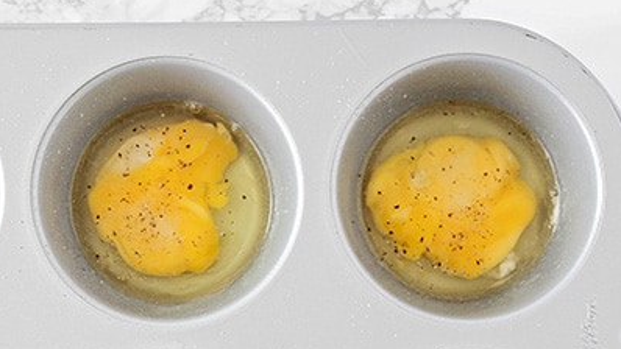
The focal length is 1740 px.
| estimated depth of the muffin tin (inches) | 23 |
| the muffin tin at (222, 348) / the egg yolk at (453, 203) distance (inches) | 4 |
